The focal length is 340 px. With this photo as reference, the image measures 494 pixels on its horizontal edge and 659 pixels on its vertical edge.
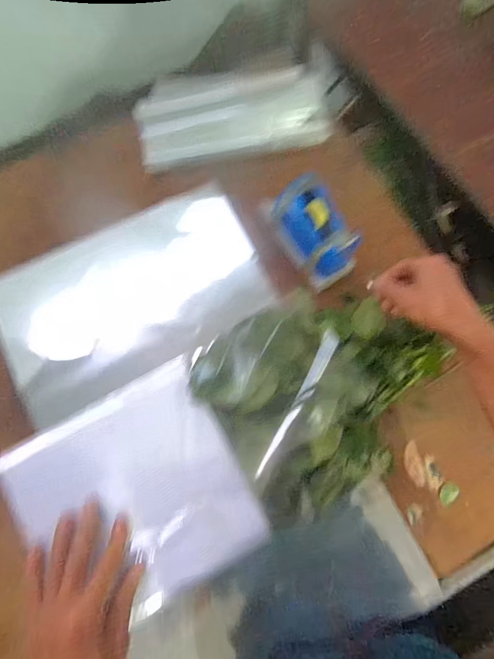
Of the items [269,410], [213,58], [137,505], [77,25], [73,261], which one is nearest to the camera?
[137,505]

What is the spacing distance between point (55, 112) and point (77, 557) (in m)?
0.781

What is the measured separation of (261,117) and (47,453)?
2.153ft

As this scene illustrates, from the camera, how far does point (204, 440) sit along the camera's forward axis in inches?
15.17

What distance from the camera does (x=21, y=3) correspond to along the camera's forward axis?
0.593 meters

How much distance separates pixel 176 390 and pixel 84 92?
0.688 m

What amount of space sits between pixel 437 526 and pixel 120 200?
0.891 metres

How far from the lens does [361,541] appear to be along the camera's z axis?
1.672 ft

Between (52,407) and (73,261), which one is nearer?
(52,407)

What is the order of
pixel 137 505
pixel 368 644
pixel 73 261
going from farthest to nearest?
pixel 73 261, pixel 368 644, pixel 137 505

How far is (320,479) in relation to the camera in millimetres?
400

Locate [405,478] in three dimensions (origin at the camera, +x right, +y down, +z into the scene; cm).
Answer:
(23.6, 22.3, 51.4)

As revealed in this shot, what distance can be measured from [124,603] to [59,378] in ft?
1.072

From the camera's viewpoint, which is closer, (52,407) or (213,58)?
(52,407)

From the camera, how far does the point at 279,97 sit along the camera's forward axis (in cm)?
65.8

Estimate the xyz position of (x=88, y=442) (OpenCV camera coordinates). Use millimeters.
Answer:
(-167, 120, 365)

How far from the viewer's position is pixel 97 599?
30.6 centimetres

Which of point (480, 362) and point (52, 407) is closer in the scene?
point (480, 362)

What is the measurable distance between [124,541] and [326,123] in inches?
28.45

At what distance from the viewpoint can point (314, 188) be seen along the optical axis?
1.573 ft

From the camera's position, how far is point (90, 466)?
357mm

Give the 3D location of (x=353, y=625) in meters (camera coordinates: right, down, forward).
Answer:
(0.145, 0.403, 0.470)

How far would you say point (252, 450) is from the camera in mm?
391
